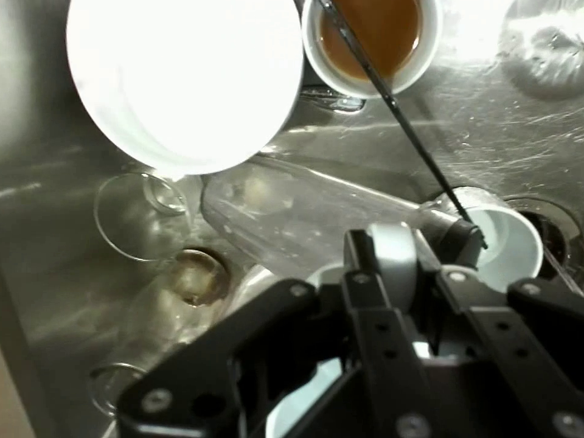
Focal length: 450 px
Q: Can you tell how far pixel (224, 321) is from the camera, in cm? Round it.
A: 11 cm.
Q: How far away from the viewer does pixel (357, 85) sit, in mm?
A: It's 310 mm away.
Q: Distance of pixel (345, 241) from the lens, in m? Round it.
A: Roughly 0.16 m from the viewpoint.
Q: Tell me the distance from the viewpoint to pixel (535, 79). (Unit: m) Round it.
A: Its depth is about 0.34 m.
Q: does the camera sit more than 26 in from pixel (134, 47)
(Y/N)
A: N
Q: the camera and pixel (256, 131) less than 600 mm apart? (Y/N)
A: Y
